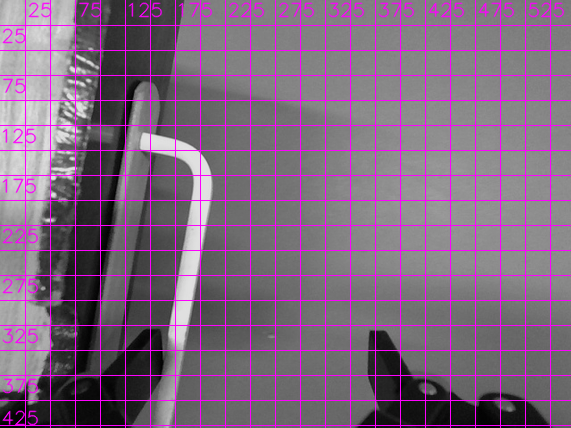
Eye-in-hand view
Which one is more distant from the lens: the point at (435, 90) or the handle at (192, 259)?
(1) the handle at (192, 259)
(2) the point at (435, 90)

(2)

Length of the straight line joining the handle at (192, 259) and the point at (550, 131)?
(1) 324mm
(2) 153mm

(1)

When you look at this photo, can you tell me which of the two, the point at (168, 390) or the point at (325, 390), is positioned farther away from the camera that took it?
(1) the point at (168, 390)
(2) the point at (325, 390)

(2)

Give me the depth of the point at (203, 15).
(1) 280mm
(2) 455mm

(1)

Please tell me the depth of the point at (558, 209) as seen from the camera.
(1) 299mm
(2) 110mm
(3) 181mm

(1)

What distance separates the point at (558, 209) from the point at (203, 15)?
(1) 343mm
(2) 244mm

(1)

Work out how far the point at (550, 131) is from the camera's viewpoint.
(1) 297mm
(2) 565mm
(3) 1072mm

(1)

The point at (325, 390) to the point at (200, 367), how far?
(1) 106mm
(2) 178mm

(1)

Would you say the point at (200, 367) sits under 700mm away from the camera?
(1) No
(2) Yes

(2)

